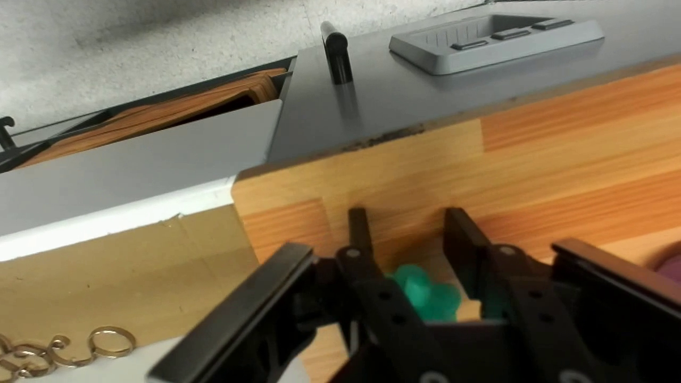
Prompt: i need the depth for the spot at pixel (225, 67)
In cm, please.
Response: The distance between the lens and the spot at pixel (225, 67) is 72.5cm.

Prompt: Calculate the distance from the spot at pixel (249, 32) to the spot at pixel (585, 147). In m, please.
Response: Between the spot at pixel (249, 32) and the spot at pixel (585, 147), the distance is 0.659m.

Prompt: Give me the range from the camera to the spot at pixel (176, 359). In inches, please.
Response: Along the camera's viewing axis, the spot at pixel (176, 359) is 3.2in out.

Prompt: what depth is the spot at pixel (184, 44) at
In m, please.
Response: The z-distance from the camera to the spot at pixel (184, 44) is 0.701m.

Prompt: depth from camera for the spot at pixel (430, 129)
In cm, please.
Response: From the lens, the spot at pixel (430, 129) is about 15.1cm away.

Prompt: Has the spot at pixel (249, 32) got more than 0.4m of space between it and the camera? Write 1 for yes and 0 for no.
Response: 1

